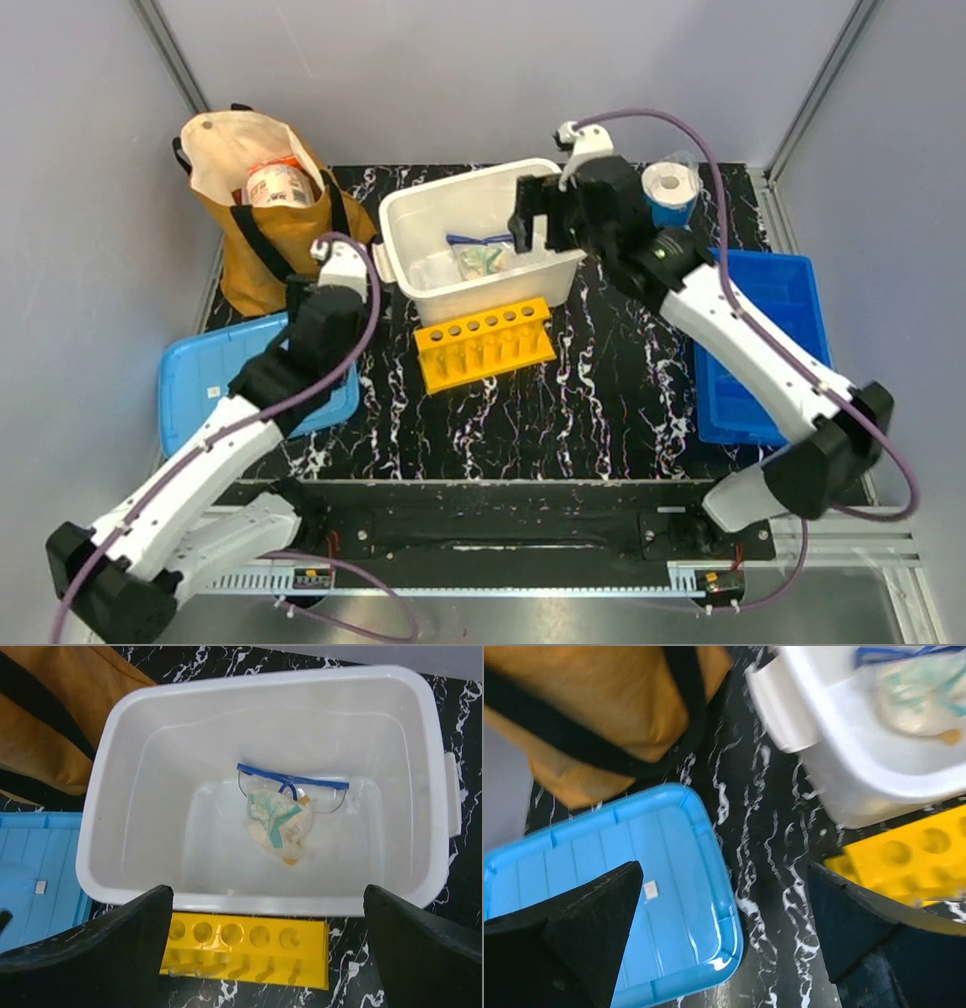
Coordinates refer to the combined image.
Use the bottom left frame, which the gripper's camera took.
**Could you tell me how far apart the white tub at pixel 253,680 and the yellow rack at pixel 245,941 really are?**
~26.7 centimetres.

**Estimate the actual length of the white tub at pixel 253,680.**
~33.3 centimetres.

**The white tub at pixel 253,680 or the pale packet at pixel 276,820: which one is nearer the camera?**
The white tub.

